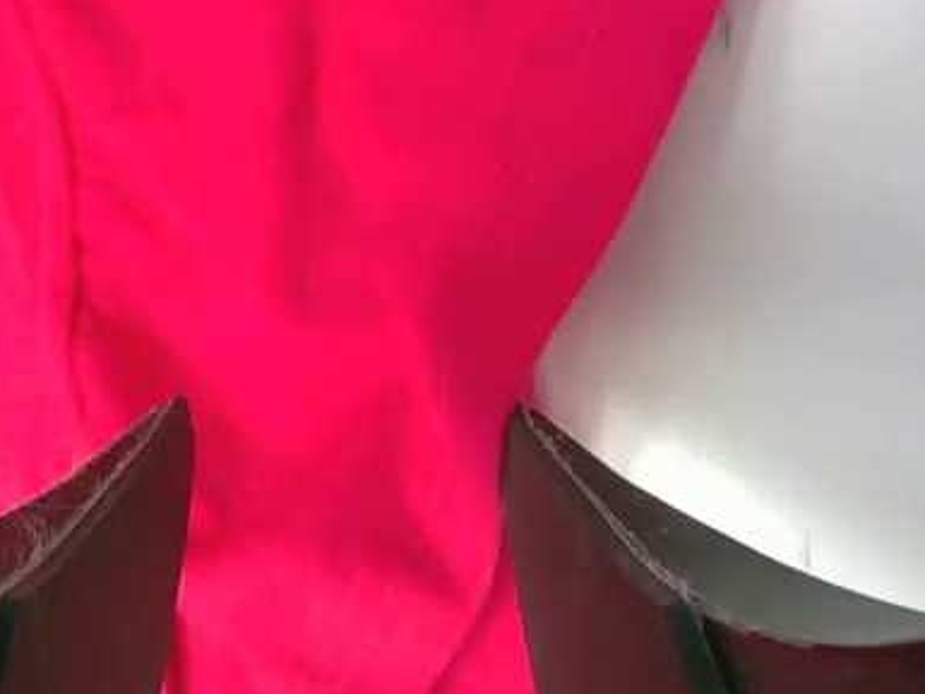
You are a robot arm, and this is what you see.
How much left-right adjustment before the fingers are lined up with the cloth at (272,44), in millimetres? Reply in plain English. Laterally, the cloth at (272,44) lies away from the gripper tips by 14 mm left.
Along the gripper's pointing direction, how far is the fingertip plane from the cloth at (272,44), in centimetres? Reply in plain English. The approach depth from the fingertips to the cloth at (272,44) is about 7.7 cm.
